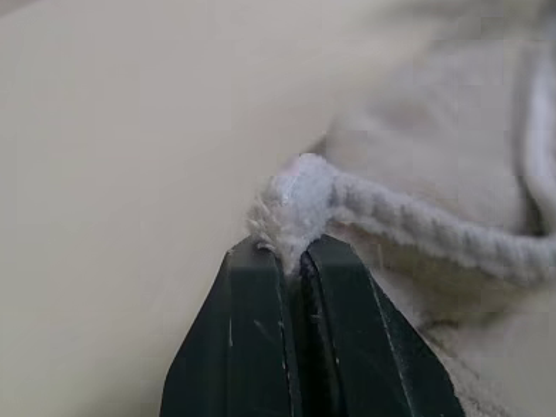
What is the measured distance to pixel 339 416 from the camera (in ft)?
0.198

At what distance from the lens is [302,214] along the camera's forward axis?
9.0 centimetres

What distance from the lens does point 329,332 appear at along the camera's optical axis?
68 millimetres

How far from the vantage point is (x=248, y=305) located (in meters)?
0.071

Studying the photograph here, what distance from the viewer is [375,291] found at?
7.5 centimetres

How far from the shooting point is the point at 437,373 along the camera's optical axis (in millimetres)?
67

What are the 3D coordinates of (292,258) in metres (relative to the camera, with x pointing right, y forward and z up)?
(0.002, 0.083, -0.007)

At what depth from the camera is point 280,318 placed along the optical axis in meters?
0.070

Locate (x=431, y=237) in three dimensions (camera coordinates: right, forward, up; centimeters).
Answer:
(2.9, 10.8, -0.5)

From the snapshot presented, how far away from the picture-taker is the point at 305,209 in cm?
9.2

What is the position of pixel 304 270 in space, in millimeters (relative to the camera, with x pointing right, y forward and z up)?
(4, 80, -9)

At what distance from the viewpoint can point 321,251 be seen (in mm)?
83
